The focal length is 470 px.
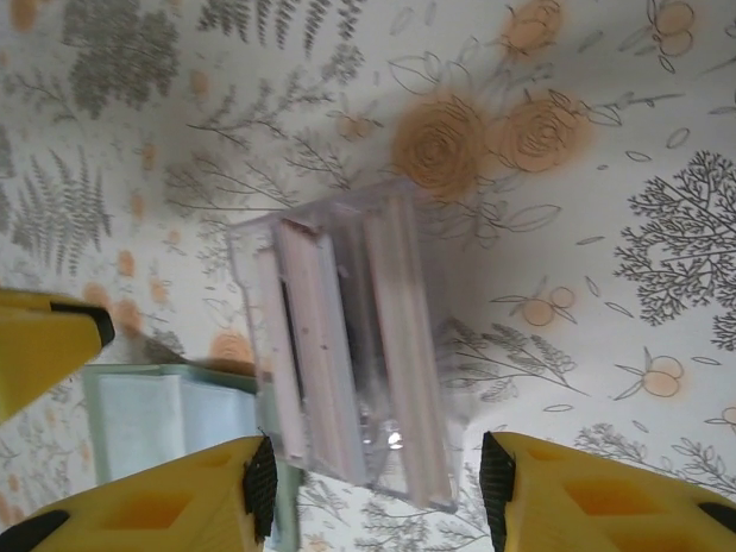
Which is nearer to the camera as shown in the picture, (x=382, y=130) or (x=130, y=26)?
(x=382, y=130)

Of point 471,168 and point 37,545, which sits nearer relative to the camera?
point 37,545

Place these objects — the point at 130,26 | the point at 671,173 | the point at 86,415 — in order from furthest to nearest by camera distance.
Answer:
1. the point at 86,415
2. the point at 130,26
3. the point at 671,173

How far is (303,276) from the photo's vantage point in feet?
0.496

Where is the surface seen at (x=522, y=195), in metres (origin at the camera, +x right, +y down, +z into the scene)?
(0.060, -0.031, 0.178)

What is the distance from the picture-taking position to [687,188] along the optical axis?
0.493ft

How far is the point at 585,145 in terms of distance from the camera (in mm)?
165

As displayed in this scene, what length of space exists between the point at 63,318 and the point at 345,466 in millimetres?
112

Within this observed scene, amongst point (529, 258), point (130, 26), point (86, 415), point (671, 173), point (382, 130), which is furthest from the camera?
point (86, 415)

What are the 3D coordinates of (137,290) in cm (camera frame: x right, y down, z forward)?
(-15.9, 1.0, 32.0)

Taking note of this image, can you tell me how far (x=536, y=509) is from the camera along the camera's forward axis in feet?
0.212

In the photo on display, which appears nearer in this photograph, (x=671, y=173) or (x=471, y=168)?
(x=671, y=173)

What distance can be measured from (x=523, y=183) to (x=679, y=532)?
0.140 m

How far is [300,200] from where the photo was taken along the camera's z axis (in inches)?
9.27

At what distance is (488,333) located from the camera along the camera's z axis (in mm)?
192

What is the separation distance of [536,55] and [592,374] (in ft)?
0.395

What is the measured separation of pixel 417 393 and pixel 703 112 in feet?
0.418

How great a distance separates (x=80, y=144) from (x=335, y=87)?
8.93 inches

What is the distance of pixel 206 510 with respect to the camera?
2.47 inches

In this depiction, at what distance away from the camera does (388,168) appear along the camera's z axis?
20.8cm

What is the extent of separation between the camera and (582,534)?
55 mm

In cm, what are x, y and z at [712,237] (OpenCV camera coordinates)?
(11.2, -1.3, 14.8)

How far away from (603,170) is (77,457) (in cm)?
45.0
